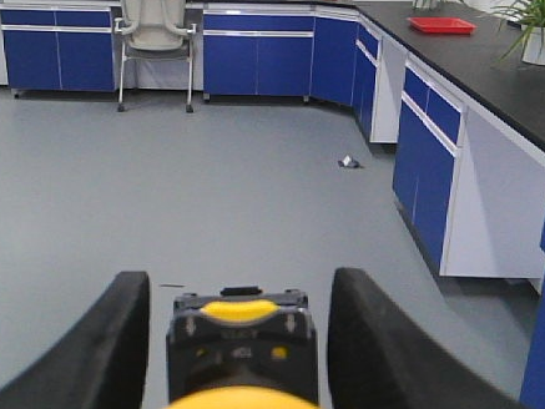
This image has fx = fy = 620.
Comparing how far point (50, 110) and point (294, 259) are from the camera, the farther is point (50, 110).
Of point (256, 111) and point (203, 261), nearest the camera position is point (203, 261).
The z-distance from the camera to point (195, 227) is 2.61 metres.
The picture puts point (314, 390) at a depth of 0.11 metres.
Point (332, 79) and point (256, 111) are 0.58 metres apart.
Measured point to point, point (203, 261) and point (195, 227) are 0.29 metres apart.
